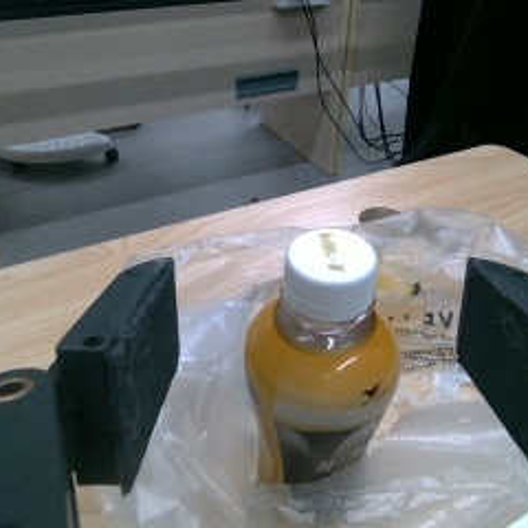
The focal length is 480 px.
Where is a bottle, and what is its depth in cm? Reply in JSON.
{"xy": [322, 344], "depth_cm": 15.9}
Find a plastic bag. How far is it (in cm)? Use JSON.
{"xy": [445, 474], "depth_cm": 16.9}
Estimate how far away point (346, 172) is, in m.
1.79
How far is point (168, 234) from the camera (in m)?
0.46
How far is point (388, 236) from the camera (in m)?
0.32
